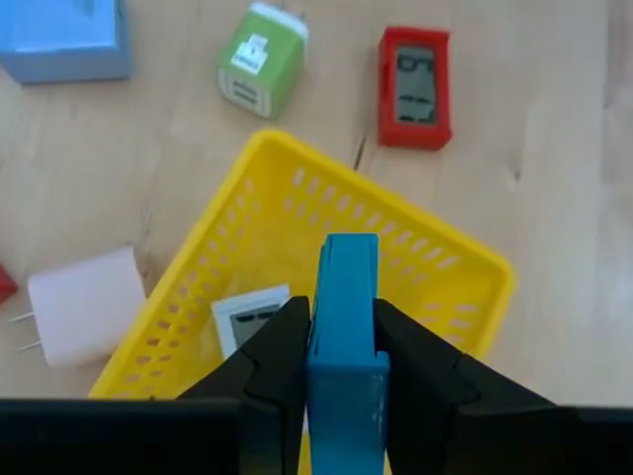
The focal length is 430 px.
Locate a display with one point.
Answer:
[252, 318]

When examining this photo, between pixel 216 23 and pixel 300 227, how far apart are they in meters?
0.122

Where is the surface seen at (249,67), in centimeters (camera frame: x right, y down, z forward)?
(-3.0, -7.6, 19.0)

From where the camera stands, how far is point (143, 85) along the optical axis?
21.5 cm

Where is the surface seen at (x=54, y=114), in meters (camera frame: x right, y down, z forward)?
(-0.130, -0.061, 0.204)

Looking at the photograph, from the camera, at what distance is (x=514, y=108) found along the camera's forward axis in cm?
24.7

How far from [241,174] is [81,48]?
0.106 metres

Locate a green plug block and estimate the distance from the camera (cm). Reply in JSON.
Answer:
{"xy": [259, 60], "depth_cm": 19.2}

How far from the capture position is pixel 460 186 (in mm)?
232

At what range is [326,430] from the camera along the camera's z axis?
0.279 ft

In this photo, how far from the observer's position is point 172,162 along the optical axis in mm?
209

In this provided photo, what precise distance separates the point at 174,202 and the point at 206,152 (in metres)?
0.030

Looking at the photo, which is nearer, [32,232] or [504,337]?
[32,232]

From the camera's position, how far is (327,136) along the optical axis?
0.739ft

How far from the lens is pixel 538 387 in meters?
0.217

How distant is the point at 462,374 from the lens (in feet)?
0.223

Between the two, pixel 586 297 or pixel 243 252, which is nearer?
pixel 243 252

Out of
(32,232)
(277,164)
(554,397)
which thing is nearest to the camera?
(277,164)

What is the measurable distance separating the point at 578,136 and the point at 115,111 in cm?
25.4
